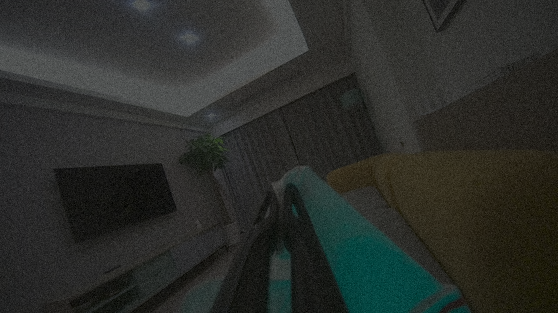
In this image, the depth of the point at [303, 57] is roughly 3.31 m.
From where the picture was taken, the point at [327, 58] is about 3.53 m away.
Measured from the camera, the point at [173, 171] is 3.38 m away.
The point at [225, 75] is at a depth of 3.31 m.
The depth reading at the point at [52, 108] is 2.12 m.
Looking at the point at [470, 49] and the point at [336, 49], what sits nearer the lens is the point at [470, 49].
